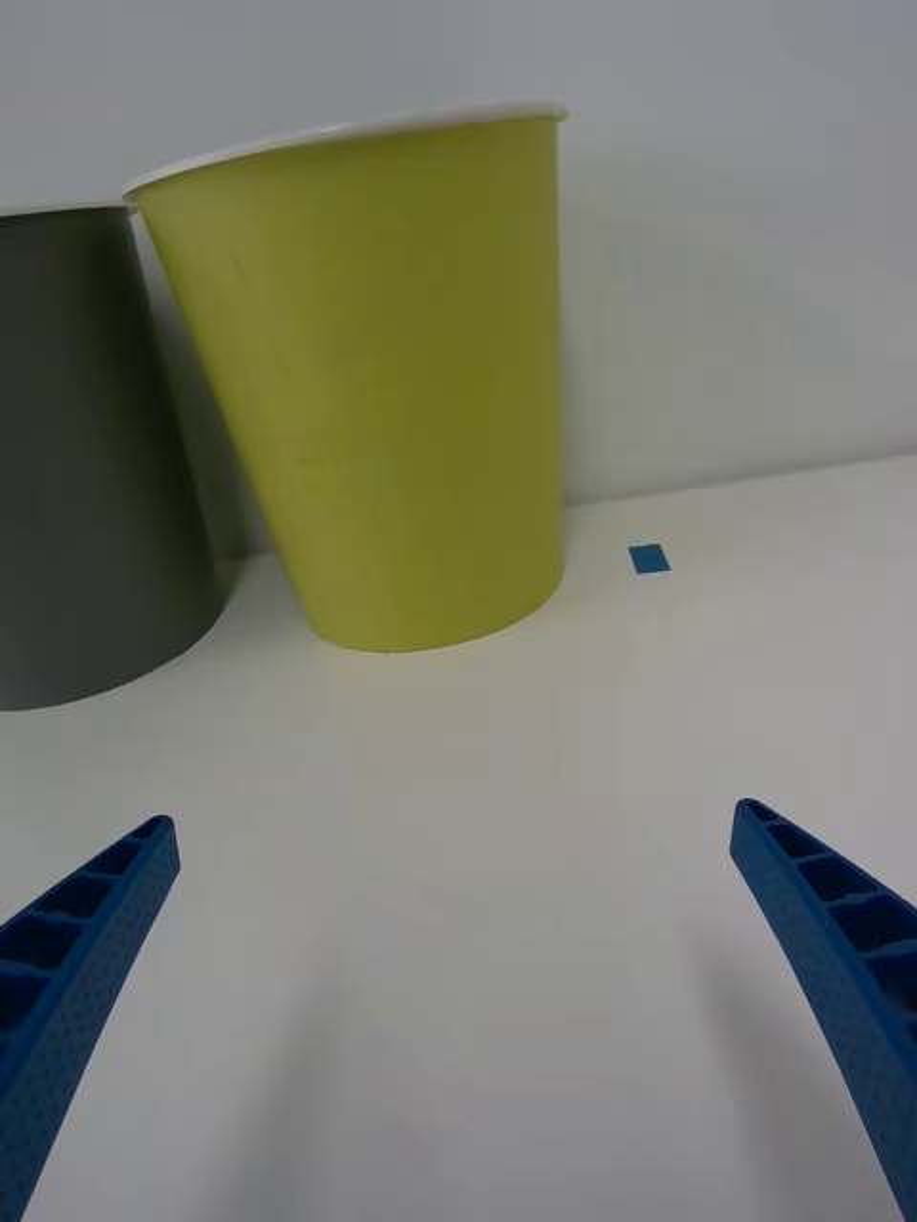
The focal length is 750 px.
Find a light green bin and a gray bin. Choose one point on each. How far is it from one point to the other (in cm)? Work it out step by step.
Light green bin: pixel (390, 382), depth ≈ 32.3 cm
Gray bin: pixel (85, 457), depth ≈ 36.4 cm
Offset across the image ≈ 15.5 cm
Depth offset = 36.4 − 32.3 = 4.1 cm
Distance = √(offset across the image² + depth offset²) = √(15.5² + 4.1²) = 16.0 cm
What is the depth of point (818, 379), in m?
0.504
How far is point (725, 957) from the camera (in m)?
0.214
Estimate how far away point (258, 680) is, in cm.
39.7
